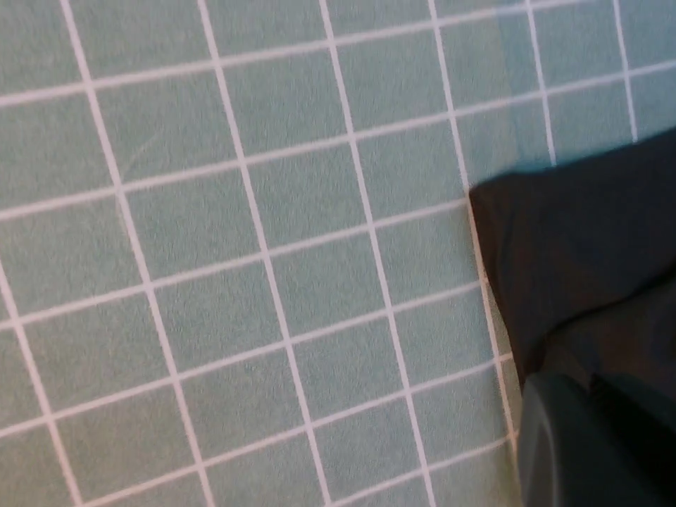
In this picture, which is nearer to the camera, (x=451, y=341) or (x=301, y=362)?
(x=301, y=362)

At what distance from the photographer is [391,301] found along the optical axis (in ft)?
0.92

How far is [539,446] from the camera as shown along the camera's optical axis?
4.11 inches

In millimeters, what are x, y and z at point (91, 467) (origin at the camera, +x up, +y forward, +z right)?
(-83, 247, -96)

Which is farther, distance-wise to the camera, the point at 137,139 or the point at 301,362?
the point at 301,362

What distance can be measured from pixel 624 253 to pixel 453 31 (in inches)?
5.25

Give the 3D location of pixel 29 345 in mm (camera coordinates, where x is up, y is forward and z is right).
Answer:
(-34, 235, -114)

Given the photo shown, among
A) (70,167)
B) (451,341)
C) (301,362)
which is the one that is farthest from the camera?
(451,341)

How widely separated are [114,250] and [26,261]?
0.03 meters

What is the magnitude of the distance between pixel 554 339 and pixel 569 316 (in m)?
0.01

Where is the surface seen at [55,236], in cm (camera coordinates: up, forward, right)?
(0.6, 23.4, -10.4)

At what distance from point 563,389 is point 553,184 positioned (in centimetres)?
19.6

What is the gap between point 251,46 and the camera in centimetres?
25.0

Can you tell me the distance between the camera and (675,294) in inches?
12.10

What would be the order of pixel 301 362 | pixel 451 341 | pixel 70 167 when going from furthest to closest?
pixel 451 341, pixel 301 362, pixel 70 167

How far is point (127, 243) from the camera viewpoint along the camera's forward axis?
24.2cm

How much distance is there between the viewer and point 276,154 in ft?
0.84

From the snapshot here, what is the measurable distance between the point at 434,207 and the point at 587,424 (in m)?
0.19

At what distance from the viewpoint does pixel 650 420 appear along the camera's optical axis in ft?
0.32

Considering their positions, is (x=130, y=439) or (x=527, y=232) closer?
(x=130, y=439)

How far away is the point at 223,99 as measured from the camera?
249mm

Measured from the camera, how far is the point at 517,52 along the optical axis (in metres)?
0.29

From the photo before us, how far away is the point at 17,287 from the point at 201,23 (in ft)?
0.39
